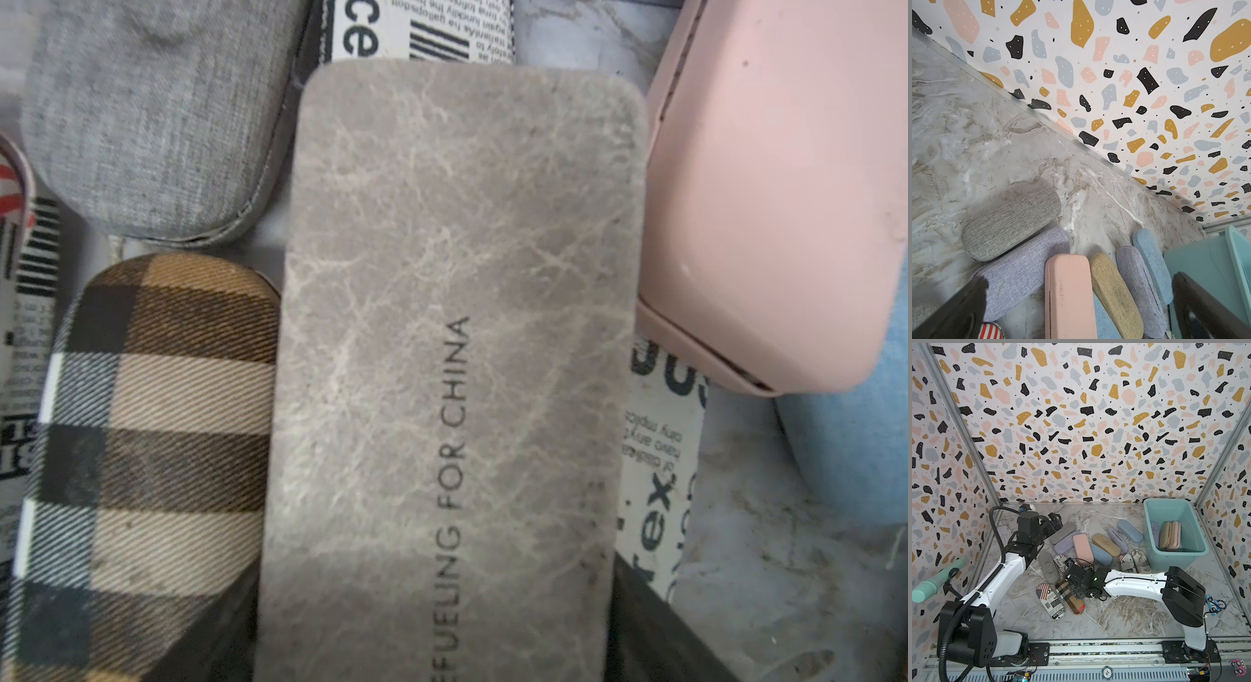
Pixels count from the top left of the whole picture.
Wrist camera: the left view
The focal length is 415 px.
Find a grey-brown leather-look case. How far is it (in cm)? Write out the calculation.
Location: (453, 287)
Endpoints: (277, 379), (623, 406)
Size in the image = sqrt((623 - 277)^2 + (406 - 379)^2) = 347 px
Physical size ≈ 6.3 cm
Distance from the camera = focal length * physical size / size in the image = 415 * 6.3 / 347 = 7.5 cm
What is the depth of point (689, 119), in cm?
9.5
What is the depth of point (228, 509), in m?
0.10
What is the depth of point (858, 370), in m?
0.10
